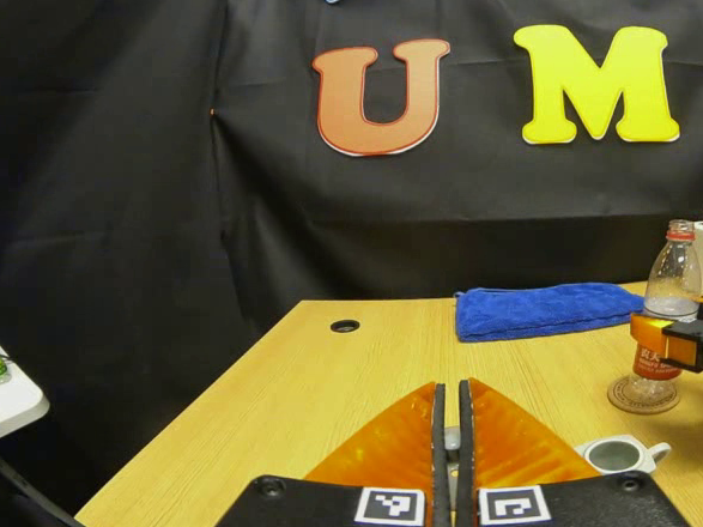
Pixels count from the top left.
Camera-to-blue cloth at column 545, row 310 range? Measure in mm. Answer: The depth is 550 mm.
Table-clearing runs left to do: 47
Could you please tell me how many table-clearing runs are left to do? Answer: 47 runs
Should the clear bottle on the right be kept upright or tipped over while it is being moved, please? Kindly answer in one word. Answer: Upright
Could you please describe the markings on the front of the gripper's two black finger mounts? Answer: Each mount has a square black-and-white marker with a blocky pattern on it.
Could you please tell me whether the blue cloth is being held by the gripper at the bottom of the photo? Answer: No, the blue cloth is lying on the table away from that gripper.
